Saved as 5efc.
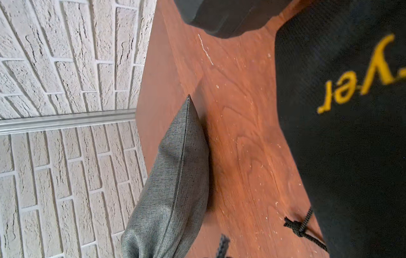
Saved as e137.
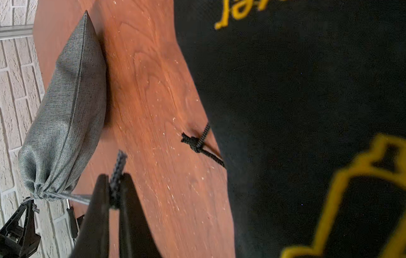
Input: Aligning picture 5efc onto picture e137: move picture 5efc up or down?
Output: up
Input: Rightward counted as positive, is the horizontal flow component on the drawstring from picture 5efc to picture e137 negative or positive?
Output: negative
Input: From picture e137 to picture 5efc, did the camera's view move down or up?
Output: up
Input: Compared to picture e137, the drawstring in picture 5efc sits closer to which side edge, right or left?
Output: right
